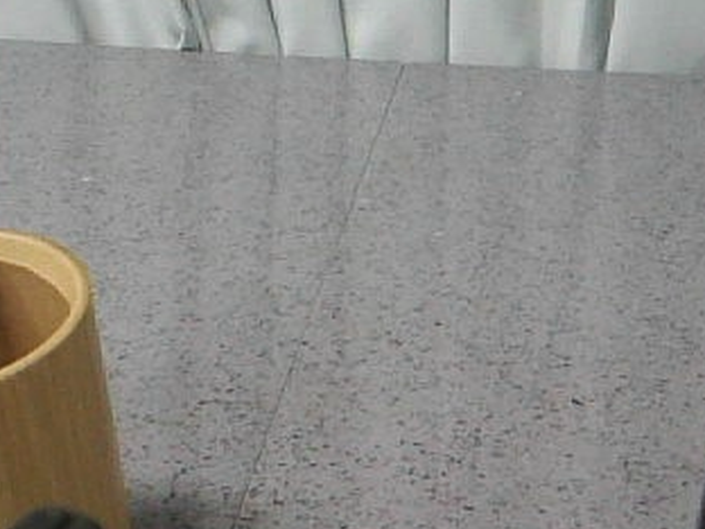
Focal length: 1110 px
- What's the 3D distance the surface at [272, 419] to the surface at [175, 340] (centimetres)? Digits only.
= 7.4
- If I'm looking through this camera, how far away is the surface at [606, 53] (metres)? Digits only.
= 0.767
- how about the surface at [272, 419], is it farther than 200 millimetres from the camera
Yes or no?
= Yes
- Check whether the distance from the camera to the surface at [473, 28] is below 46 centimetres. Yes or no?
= No
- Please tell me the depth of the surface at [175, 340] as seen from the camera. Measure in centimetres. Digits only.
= 50.6
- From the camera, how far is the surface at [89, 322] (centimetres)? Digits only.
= 30.4
